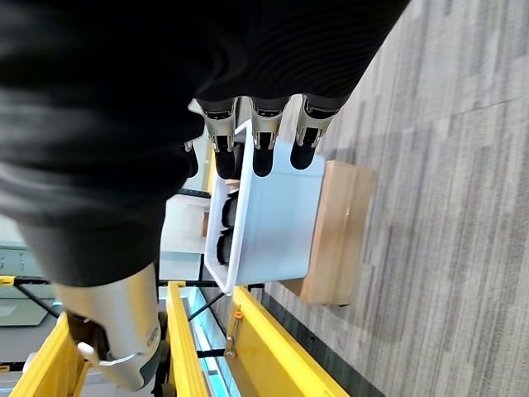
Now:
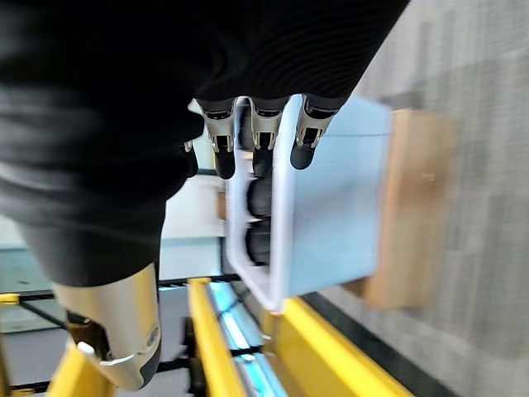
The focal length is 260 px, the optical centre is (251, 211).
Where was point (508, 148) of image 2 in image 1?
[398, 193]
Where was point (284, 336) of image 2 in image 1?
[243, 336]
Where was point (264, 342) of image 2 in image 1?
[226, 344]
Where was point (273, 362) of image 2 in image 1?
[231, 362]
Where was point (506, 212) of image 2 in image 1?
[394, 237]
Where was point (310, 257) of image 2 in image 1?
[258, 253]
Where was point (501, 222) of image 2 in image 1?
[391, 243]
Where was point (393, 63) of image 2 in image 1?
[340, 126]
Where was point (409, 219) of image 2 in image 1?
[334, 236]
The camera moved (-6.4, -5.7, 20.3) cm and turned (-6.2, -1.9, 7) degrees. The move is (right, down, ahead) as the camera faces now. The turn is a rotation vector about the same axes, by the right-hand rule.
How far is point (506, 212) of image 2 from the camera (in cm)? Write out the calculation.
Same point in image 1: (394, 237)
Lens distortion: small
With the camera's turn undone = (394, 237) rotated by (6.2, 1.9, -7) degrees = (406, 191)
Parallax in x = 406 − 506 = -100 px
Pixels from centre = 406 − 251 = 155 px
Depth = (focal length × move right − pixels from centre × move ahead) ÷ parallax = (260 × (-6.4) − 155 × 20.3) ÷ (-100) = (-1664 − 3146.5) ÷ (-100) = -4810.5 ÷ (-100) = 48.1 cm
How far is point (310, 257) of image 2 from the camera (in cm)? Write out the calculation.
Same point in image 1: (258, 253)
Lens distortion: small
With the camera's turn undone = (258, 253) rotated by (6.2, 1.9, -7) degrees = (270, 223)
Parallax in x = 270 − 310 = -40 px
Pixels from centre = 270 − 251 = 19 px
Depth = (focal length × move right − pixels from centre × move ahead) ÷ parallax = (260 × (-6.4) − 19 × 20.3) ÷ (-40) = (-1664 − 385.7) ÷ (-40) = -2049.7 ÷ (-40) = 51.2 cm
